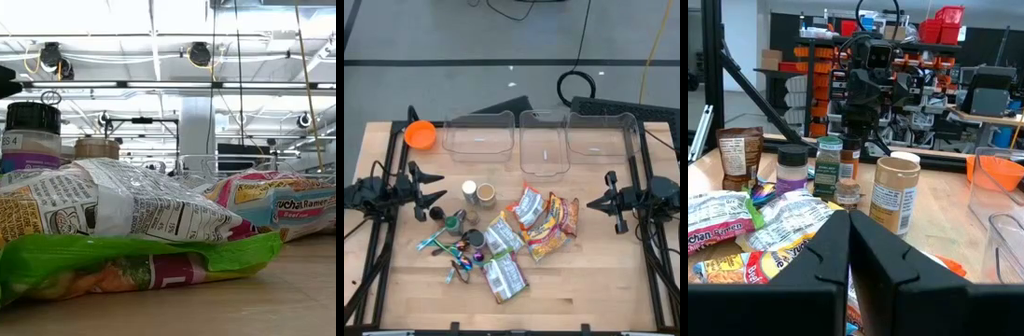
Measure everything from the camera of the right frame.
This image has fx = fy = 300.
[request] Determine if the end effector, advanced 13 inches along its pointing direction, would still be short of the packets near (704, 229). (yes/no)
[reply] No.
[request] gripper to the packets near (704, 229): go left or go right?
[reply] Left.
